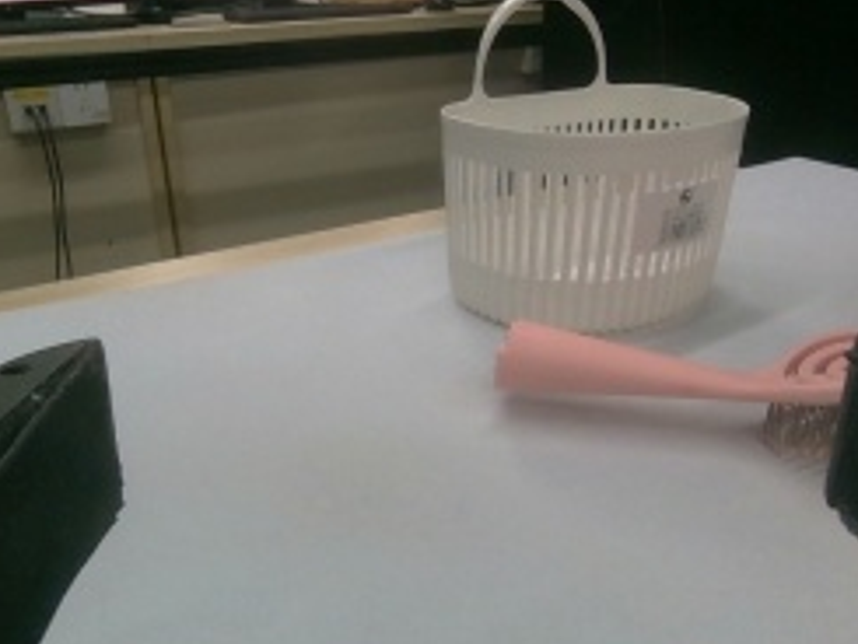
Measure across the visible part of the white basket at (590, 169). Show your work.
Actual span ≈ 13.7 cm
Edge pixels: (444, 137), (725, 196)
Apparent span = √((725 − 444)² + (196 − 137)²) = 287 px
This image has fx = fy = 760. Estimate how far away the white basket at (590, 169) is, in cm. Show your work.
Depth = focal length × actual span ÷ apparent span = 760 × 13.7 ÷ 287 = 36.3 cm
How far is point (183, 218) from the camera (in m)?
1.545
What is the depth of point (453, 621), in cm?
21.6
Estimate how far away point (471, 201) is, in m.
0.368
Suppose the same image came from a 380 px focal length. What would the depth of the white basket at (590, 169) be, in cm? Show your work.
Depth = focal length × actual span ÷ apparent span = 380 × 13.7 ÷ 287 = 18.1 cm
